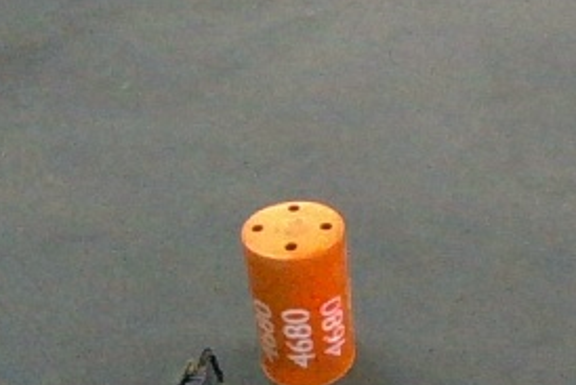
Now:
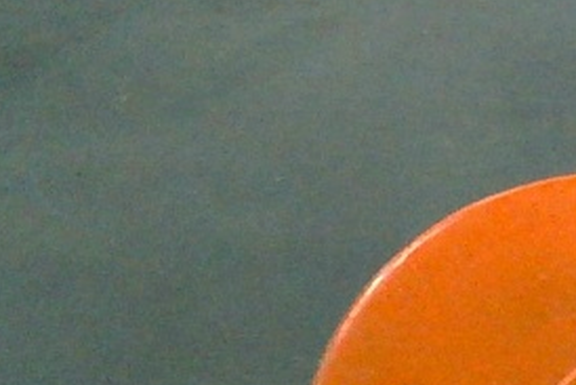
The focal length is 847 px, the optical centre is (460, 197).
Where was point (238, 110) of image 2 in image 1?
[234, 95]
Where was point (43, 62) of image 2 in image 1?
[48, 55]
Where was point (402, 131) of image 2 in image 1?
[390, 112]
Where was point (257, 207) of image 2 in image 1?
[249, 177]
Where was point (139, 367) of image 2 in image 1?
[135, 313]
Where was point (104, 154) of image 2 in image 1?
[105, 134]
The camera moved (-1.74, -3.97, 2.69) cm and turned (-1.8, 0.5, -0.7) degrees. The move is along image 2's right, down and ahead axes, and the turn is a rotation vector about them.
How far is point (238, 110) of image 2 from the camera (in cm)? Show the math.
Match in image 1: (234, 95)
Lens distortion: small
Corrected for the turn = (234, 95) rotated by (1.8, -0.5, 0.7) degrees = (226, 65)
Shift in y = 65 - 110 = -45 px
Pixels from centre = 65 - 197 = -132 px
Depth = (focal length * move down - pixels from centre * move ahead) / shift = (847 * (-3.97) - (-132) * 2.69) / (-45) = (-3362.59 - (-355.08)) / (-45) = -3007.51 / (-45) = 66.8 cm
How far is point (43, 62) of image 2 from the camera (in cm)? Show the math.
Match in image 1: (48, 55)
Lens distortion: small
Corrected for the turn = (48, 55) rotated by (1.8, -0.5, 0.7) degrees = (38, 22)
Shift in y = 22 - 62 = -40 px
Pixels from centre = 22 - 197 = -175 px
Depth = (focal length * move down - pixels from centre * move ahead) / shift = (847 * (-3.97) - (-175) * 2.69) / (-40) = (-3362.59 - (-470.75)) / (-40) = -2891.84 / (-40) = 72.3 cm
